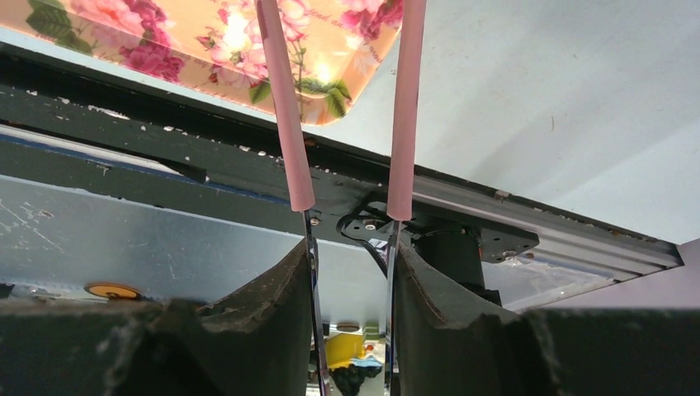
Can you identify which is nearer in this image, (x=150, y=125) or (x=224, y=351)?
(x=224, y=351)

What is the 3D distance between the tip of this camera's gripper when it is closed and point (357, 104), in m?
0.112

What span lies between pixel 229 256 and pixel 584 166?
1.279 feet

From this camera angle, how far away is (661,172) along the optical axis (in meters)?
0.281

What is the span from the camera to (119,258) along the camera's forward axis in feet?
1.499

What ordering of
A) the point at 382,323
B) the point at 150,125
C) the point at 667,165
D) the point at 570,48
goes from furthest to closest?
the point at 382,323, the point at 667,165, the point at 150,125, the point at 570,48

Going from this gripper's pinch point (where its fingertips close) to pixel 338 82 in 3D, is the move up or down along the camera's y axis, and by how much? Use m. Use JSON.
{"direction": "up", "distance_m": 0.086}

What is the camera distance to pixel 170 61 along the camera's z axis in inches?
7.65

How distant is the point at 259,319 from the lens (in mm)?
66

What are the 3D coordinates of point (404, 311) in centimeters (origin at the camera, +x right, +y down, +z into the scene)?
(1.4, 3.1, 9.8)

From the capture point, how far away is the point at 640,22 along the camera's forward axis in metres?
0.178

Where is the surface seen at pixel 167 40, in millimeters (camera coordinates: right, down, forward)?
(-99, -85, 189)

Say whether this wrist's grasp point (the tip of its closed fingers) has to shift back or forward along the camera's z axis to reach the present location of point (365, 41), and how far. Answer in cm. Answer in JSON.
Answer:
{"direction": "forward", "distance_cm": 3.5}

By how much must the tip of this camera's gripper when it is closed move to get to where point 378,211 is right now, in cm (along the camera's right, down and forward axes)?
(2.5, -0.6, 18.5)

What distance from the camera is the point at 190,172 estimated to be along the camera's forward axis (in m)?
0.292

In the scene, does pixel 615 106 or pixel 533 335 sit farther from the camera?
pixel 615 106

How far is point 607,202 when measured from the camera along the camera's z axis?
0.324m

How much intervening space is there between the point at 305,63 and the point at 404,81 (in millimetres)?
102

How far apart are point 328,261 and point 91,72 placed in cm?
31.1

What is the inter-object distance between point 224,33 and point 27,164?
0.751 feet

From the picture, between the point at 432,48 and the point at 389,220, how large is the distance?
0.614 feet

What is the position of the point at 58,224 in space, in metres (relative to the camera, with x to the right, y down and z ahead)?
(-0.317, 0.028, 0.377)

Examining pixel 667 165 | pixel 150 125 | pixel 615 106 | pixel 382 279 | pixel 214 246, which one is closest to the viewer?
pixel 615 106

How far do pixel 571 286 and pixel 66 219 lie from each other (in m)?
0.634

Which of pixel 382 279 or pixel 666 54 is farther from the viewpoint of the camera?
pixel 382 279

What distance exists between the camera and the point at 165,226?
1.239 ft

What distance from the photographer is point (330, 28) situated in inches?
7.10
